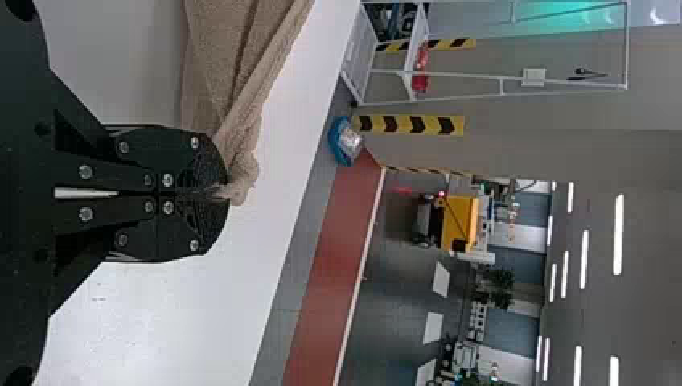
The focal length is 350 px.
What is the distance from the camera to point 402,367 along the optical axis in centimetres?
496.6

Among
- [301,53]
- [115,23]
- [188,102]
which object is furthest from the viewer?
[301,53]

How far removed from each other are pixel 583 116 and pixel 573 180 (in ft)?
2.538

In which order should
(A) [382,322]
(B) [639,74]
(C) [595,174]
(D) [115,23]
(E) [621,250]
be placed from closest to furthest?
(D) [115,23]
(B) [639,74]
(C) [595,174]
(A) [382,322]
(E) [621,250]

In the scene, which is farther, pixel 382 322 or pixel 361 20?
pixel 382 322

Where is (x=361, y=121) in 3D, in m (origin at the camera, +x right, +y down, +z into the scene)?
(0.107, -0.506, 2.523)

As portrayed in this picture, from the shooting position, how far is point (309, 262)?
7.507ft

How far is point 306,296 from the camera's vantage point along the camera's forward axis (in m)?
2.291

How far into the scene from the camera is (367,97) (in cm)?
251.2

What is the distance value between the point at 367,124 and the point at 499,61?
0.949 metres

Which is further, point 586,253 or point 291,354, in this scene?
point 586,253

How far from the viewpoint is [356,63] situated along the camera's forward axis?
7.747ft

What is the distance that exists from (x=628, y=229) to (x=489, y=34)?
4.487 meters

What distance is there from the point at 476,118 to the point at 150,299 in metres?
2.153

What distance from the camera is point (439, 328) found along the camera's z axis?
759.1 centimetres

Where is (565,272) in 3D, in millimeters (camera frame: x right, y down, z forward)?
(5953, 2205, 9412)

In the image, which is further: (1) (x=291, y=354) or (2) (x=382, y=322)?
(2) (x=382, y=322)

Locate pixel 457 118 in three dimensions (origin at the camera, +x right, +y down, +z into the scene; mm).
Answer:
(709, -467, 2220)

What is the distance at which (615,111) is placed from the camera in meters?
1.866

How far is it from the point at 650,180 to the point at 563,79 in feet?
3.054

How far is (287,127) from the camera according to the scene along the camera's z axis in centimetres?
53.4

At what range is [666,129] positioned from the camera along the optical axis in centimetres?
174.8

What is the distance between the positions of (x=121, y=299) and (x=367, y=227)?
289.9cm
